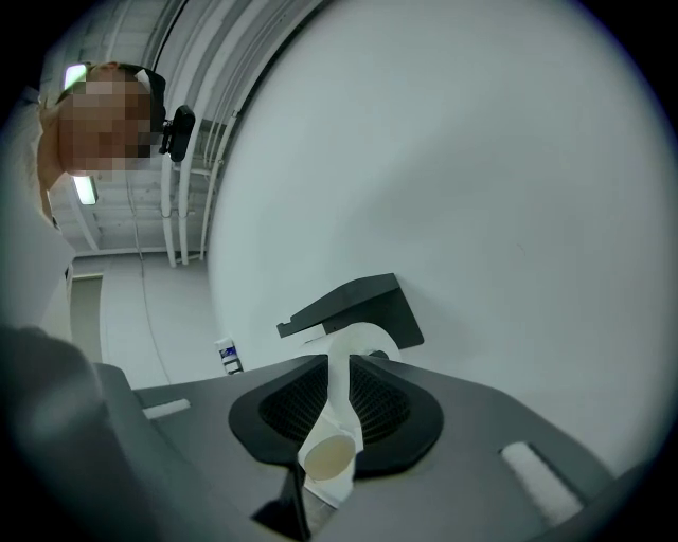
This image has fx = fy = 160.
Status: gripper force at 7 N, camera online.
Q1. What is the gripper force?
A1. The gripper force is 7 N.

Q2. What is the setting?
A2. Indoors, beside a plain pale wall

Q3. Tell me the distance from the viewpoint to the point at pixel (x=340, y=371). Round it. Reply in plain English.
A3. From the lens, the point at pixel (x=340, y=371) is about 4 in away.

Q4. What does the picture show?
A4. A fisheye view shows a dark gripper by a white object near a pale wall, with a person wearing headgear at the left.

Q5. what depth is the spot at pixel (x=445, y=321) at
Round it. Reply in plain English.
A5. By my estimate, the spot at pixel (x=445, y=321) is 6 in from the camera.

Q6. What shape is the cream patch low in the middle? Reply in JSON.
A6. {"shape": "oval"}

